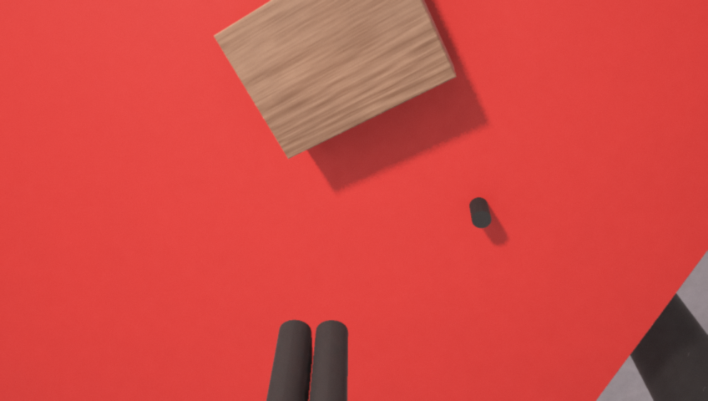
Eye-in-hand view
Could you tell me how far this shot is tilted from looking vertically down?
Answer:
26°
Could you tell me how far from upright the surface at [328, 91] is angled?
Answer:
90°
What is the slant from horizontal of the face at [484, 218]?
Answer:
1°
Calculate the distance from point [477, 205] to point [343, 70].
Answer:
5.9 inches
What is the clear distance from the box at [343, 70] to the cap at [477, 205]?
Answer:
4.1 inches
